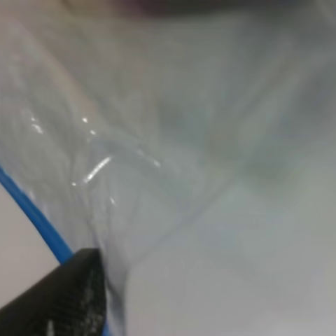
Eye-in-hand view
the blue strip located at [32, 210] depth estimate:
23.6 cm
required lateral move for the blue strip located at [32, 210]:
left
